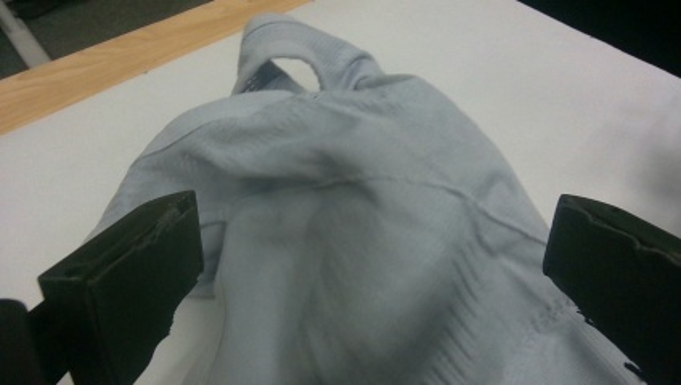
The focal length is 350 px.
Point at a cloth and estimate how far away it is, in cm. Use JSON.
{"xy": [346, 161], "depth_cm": 13.1}
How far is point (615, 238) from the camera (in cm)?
6.8
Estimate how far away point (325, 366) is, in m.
0.126
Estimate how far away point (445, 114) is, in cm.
15.0
